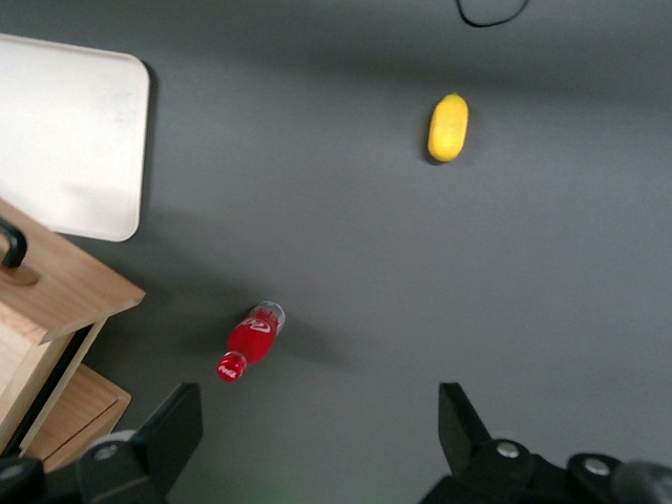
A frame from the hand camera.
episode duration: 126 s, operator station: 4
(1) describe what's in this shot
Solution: A wrist-camera view of a grey surface with a pale tray, a wooden box with a black handle, a red bottle and a yellow oblong item, with dark gripper fingers at the bottom.
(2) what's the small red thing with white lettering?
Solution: A small cola bottle
(3) Which is further into the scene, the surface at (40, 111) or the red bottle located at (251, 342)?
Solution: surface at (40, 111)
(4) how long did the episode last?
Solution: The episode lasted 126 s.
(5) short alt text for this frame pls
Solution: Gripper above a grey tabletop with scattered items
(6) Work out how far the surface at (235, 352) is from the camera's viewpoint. I need it in inches.
Solution: 18.5
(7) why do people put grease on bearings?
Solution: Grease cuts friction and wear and helps keep dirt and moisture out.
